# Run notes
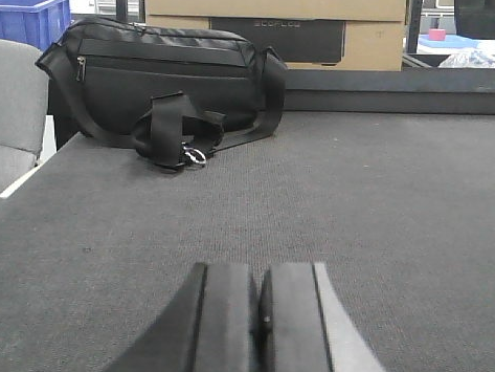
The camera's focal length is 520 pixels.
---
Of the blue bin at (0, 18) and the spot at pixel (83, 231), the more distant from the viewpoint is the blue bin at (0, 18).
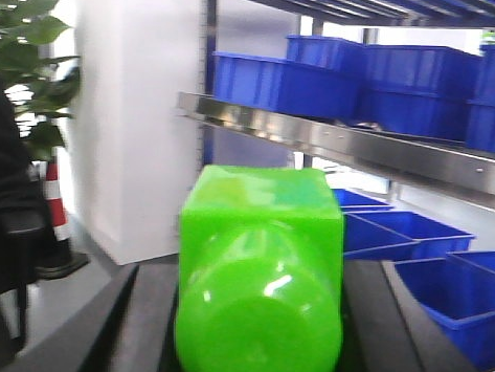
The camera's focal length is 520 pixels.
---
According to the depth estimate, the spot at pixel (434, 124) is 185.5 cm from the camera.
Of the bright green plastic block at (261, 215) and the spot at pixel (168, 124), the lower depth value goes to the bright green plastic block at (261, 215).
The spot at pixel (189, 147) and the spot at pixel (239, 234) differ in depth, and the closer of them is the spot at pixel (239, 234).
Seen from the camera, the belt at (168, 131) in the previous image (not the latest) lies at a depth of 62.4 cm.
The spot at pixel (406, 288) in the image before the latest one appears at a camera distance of 41.1 cm.
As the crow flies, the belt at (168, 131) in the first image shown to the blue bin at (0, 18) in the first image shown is 101.7 cm.
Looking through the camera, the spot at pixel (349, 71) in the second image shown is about 198.9 cm away.
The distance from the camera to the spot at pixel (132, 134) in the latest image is 225.8 cm.
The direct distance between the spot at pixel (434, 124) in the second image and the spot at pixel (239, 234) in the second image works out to 190.4 cm.
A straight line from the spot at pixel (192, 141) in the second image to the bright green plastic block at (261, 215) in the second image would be 234.7 cm long.
